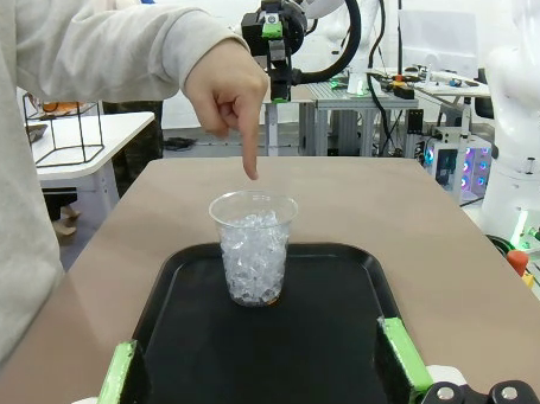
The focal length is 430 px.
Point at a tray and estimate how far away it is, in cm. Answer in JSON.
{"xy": [267, 392], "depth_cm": 34.9}
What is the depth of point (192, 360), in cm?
38.7
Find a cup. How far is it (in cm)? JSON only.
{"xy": [259, 244], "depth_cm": 41.7}
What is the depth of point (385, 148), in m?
2.55
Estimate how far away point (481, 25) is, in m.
3.56
